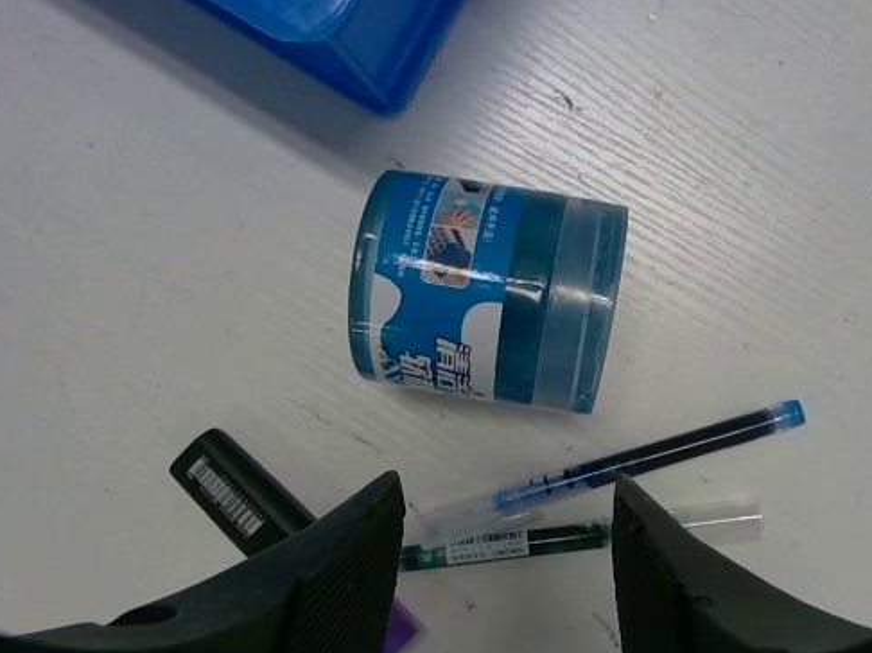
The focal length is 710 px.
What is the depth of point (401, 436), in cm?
25.4
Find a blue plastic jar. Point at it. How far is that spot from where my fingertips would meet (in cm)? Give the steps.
Where the fingertips would meet: at (505, 489), depth ≈ 14.9 cm
Blue plastic jar: at (485, 284), depth ≈ 18.3 cm
Forward = object depth − fingertip depth = 18.3 − 14.9 = 3.4 cm
Right of the fingertips ≈ -0.7 cm
Down from the fingertips ≈ -4.9 cm
Distance = √(forward² + right² + down²) = √(3.4² + (-0.7)² + (-4.9)²) = 6.0 cm
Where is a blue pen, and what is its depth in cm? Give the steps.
Pixel: (501, 508)
Edge pixels: (424, 533), (804, 413)
Size in the image = √((804 − 424)² + (533 − 413)²) = 398 px
Physical size ≈ 14.3 cm
Depth = focal length × physical size / size in the image = 710 × 14.3 / 398 = 25.5 cm
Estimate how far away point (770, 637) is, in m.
0.068
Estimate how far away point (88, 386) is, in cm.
25.6
